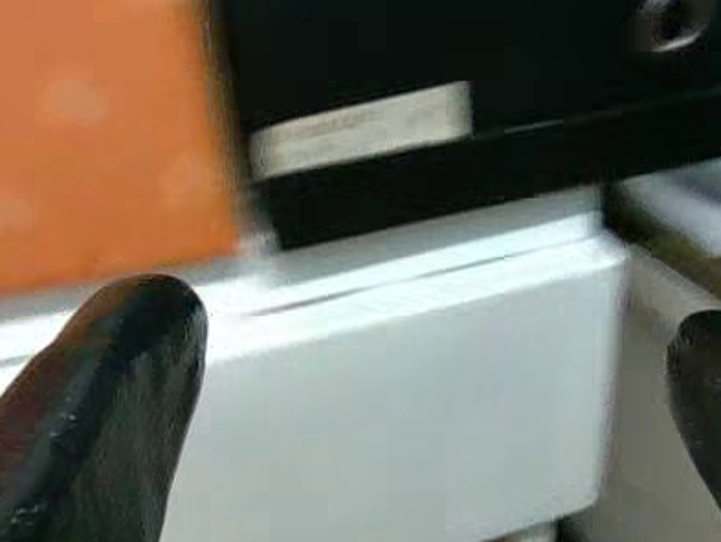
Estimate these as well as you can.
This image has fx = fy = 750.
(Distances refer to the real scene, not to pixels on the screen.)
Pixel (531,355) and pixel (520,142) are 3.9 inches apart.
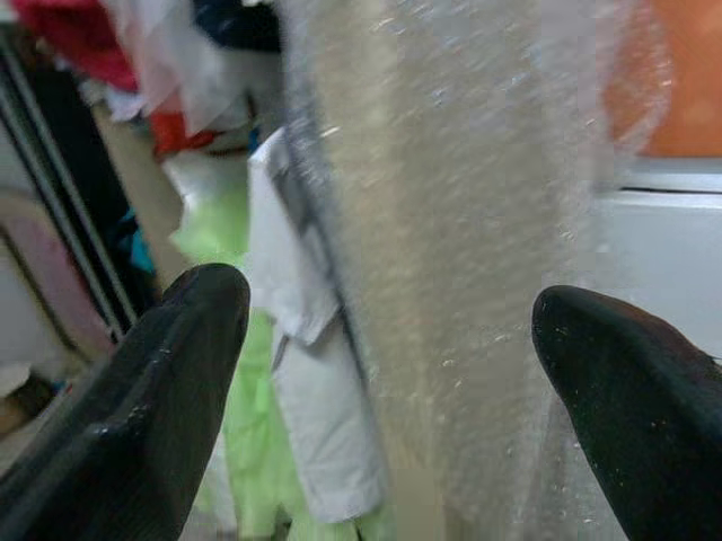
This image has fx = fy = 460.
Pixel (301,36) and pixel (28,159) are 35.6 inches apart.
